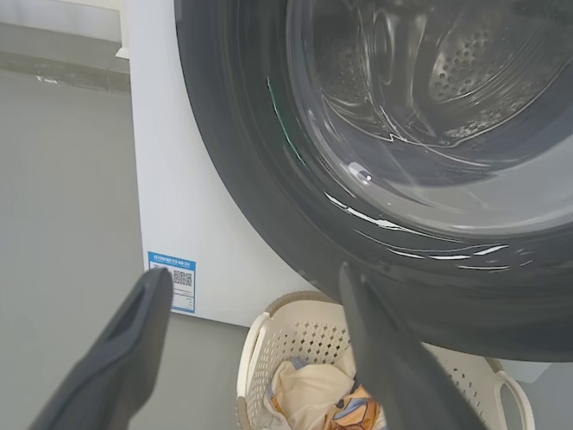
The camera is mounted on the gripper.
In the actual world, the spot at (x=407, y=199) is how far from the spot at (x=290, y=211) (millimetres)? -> 130 millimetres
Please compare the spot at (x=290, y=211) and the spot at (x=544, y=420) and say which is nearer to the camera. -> the spot at (x=290, y=211)
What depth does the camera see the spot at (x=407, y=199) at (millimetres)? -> 474 millimetres
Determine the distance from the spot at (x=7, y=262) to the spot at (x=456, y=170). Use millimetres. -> 684 millimetres
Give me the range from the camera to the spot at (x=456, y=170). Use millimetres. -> 462 millimetres
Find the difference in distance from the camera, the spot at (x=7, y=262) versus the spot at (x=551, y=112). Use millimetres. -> 265 millimetres
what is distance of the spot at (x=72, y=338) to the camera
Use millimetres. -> 594 millimetres
